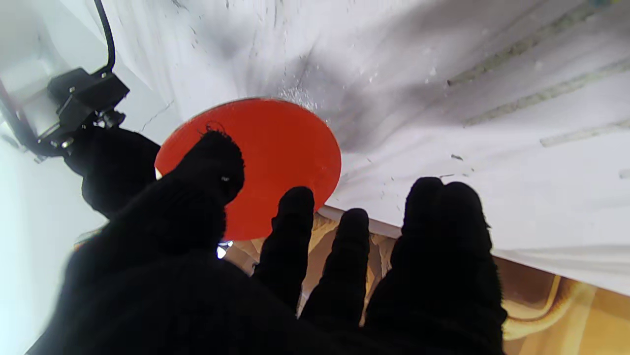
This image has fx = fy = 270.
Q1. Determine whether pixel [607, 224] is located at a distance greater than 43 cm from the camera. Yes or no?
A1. No.

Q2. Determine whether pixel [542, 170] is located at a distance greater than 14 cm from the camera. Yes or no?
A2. Yes.

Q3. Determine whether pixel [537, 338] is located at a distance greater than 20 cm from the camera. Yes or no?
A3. Yes.

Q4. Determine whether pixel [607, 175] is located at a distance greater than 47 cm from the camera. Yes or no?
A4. No.

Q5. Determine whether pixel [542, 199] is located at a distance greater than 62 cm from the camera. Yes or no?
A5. No.

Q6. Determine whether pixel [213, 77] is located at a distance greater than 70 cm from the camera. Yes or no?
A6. No.

